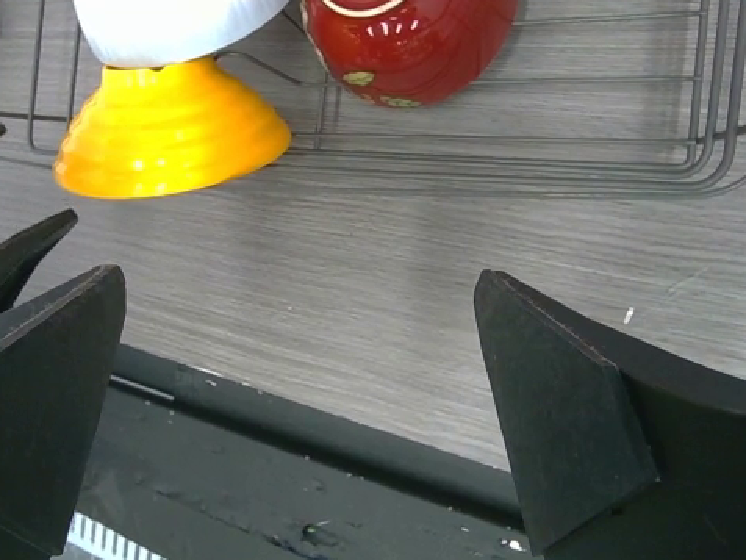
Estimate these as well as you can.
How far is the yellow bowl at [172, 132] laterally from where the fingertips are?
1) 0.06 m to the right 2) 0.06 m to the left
2
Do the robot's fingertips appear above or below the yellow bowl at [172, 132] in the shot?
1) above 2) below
2
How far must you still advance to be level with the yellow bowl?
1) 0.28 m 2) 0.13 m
2
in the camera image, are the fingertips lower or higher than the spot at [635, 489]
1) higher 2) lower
1
